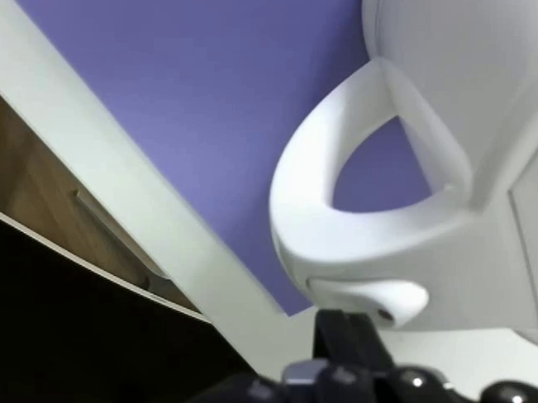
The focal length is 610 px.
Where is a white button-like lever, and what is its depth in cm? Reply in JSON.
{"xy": [392, 300], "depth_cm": 16.8}
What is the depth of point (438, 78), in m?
0.187
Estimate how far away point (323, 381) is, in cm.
12.7
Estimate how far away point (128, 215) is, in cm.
36.5
